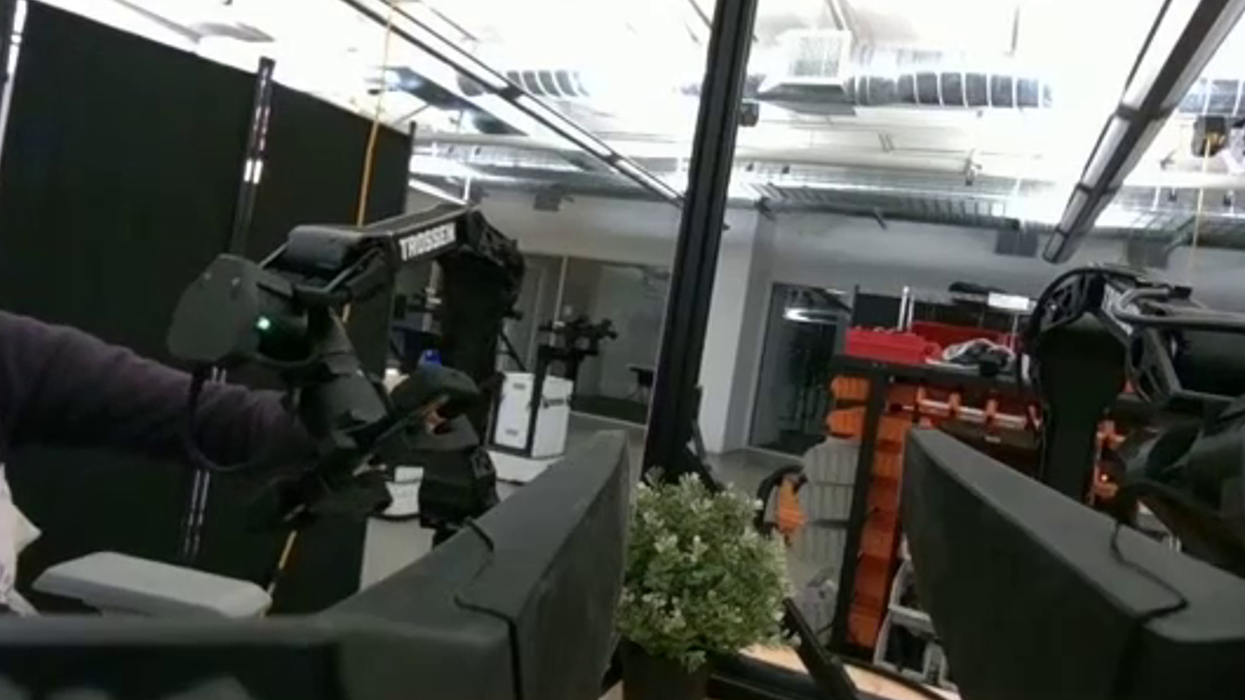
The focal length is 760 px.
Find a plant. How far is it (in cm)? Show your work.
Location: (703, 574)
Edge pixels: (693, 668), (719, 494)
Span in the image = sqrt((719 - 693)^2 + (668 - 494)^2) = 176 px
True span: about 13.5 cm
Distance = focal length * true span / span in the image = 760 * 13.5 / 176 = 58.3 cm
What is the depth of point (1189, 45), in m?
2.271
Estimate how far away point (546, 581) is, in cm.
6.6
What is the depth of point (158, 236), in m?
2.053
